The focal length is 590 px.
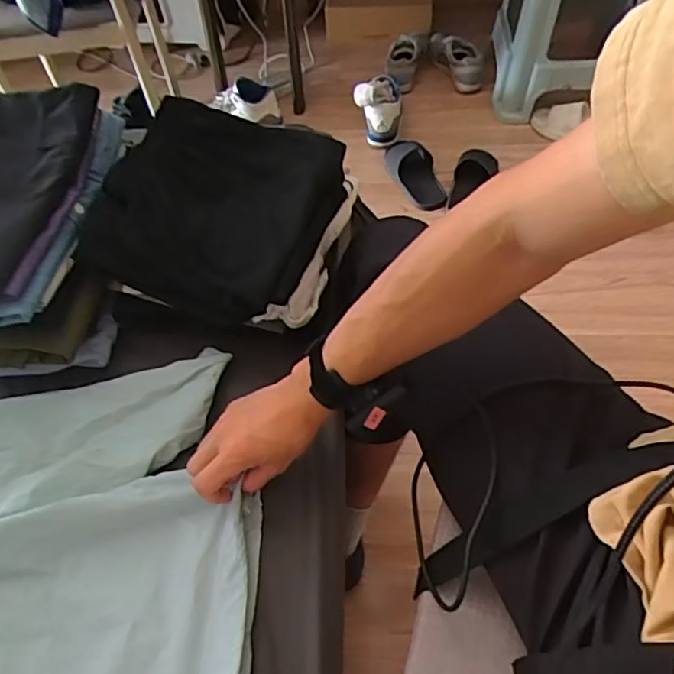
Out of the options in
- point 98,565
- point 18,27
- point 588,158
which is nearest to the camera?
point 588,158

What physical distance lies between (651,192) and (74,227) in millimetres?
596

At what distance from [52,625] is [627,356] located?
1.076 m

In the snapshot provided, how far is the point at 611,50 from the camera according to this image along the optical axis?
311 millimetres

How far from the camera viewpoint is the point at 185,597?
1.792ft

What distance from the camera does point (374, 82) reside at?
1.503 m

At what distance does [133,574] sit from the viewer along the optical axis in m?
0.562

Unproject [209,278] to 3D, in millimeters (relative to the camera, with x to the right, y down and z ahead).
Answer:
(-136, -62, 632)

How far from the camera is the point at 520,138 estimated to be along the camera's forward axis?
154.2cm

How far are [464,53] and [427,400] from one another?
1.416 meters

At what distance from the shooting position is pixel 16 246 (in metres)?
0.619

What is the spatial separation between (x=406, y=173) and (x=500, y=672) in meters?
1.218

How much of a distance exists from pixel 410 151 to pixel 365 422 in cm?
111.6

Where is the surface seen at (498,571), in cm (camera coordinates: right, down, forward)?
(13.6, 19.8, 49.9)

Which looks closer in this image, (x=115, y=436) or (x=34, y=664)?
(x=34, y=664)

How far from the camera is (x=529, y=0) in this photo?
4.699 feet

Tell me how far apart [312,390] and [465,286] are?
181 mm

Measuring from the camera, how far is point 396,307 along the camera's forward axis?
458mm

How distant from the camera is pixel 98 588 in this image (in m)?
0.558

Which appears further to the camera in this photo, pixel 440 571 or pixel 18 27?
pixel 18 27

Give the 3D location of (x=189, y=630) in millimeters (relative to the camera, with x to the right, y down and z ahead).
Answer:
(-132, 263, 530)

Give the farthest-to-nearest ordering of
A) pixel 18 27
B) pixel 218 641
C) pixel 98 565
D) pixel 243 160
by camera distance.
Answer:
pixel 18 27, pixel 243 160, pixel 98 565, pixel 218 641

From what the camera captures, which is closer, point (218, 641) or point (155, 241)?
point (218, 641)
